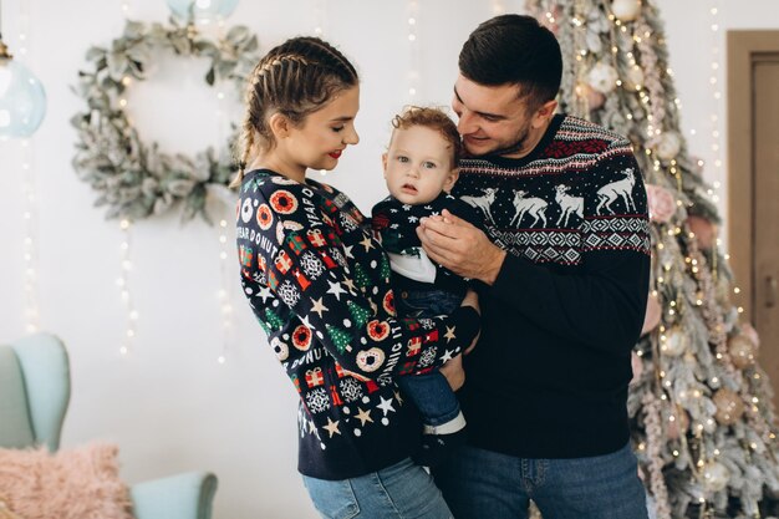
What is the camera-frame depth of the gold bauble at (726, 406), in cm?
288.7
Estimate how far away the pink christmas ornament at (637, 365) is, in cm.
278.1
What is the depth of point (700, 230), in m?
2.908
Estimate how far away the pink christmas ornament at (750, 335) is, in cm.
307.9
